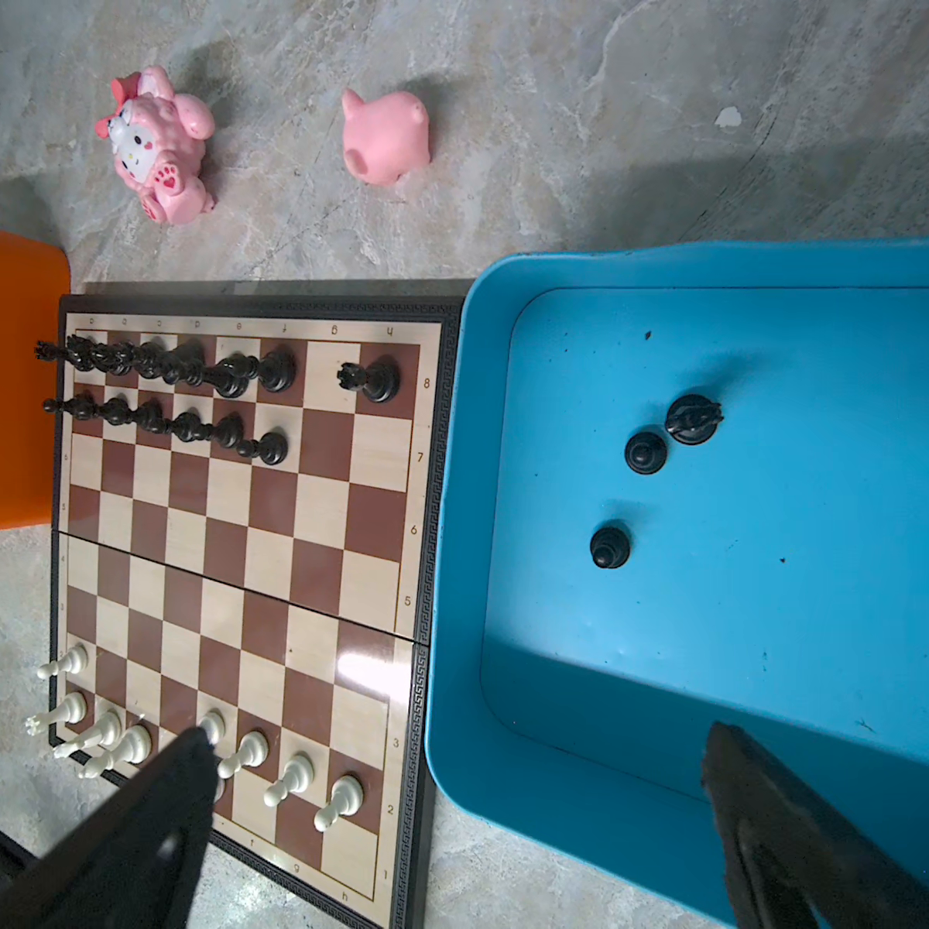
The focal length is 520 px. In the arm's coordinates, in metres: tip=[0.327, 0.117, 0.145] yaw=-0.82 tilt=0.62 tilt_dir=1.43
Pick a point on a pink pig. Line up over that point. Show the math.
Pink pig: pixel (160, 127)
Spot straight below the gripper: (584, 587)
Error right in the image ≈ -0.208 m
Error up in the image ≈ 0.211 m
Image right, in the arm's axes = (cos(yaw), sin(yaw)) = (cos(-0.82), sin(-0.82)) = (0.682, -0.731)
Image up, in the arm's axes = (-sin(yaw), cos(yaw)) = (0.731, 0.682)
Move = error right · image right + error up · image up = -0.208 · (0.682, -0.731) + 0.211 · (0.731, 0.682) = (0.012, 0.296) m
Target = tip + move = (0.327, 0.117) + (0.012, 0.296) = (0.339, 0.413) m
Distance to move = √(0.012² + 0.296²) = 0.296 m
Lined up already (within 0.02 m)? 0.296 ≥ 0.02, so no
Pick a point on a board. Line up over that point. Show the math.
Board: pixel (243, 578)
Spot straight below the gripper: (584, 587)
Error right in the image ≈ -0.177 m
Error up in the image ≈ -0.008 m
Image right, in the arm's axes = (cos(yaw), sin(yaw)) = (cos(-0.82), sin(-0.82)) = (0.682, -0.731)
Image up, in the arm's axes = (-sin(yaw), cos(yaw)) = (0.731, 0.682)
Move = error right · image right + error up · image up = -0.177 · (0.682, -0.731) + (-0.008) · (0.731, 0.682) = (-0.127, 0.124) m
Target = tip + move = (0.327, 0.117) + (-0.127, 0.124) = (0.200, 0.241) m
Distance to move = √((-0.127)² + 0.124²) = 0.177 m
Lined up already (within 0.02 m)? 0.177 ≥ 0.02, so no
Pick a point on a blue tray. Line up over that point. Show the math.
Blue tray: pixel (893, 588)
Spot straight below the gripper: (584, 587)
Error right in the image ≈ 0.102 m
Error up in the image ≈ 0.008 m
Image right, in the arm's axes = (cos(yaw), sin(yaw)) = (cos(-0.82), sin(-0.82)) = (0.682, -0.731)
Image up, in the arm's axes = (-sin(yaw), cos(yaw)) = (0.731, 0.682)
Move = error right · image right + error up · image up = 0.102 · (0.682, -0.731) + 0.008 · (0.731, 0.682) = (0.075, -0.069) m
Target = tip + move = (0.327, 0.117) + (0.075, -0.069) = (0.402, 0.048) m
Distance to move = √(0.075² + (-0.069)²) = 0.102 m
Lined up already (within 0.02 m)? 0.102 ≥ 0.02, so no
